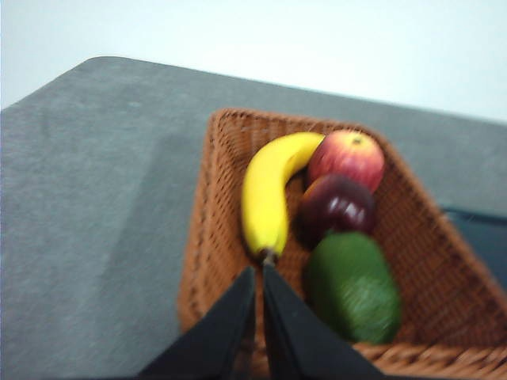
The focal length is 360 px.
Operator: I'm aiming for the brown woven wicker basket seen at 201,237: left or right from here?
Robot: Left
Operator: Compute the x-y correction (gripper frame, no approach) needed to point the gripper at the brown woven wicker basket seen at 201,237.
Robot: 3.7 cm left; 3.3 cm down
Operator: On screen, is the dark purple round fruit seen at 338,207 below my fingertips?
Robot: Nope
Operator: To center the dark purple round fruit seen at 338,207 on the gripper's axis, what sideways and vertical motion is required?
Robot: 6.0 cm right; 3.8 cm down
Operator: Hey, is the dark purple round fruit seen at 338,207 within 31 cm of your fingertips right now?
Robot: Yep
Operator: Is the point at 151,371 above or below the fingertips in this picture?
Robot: Below
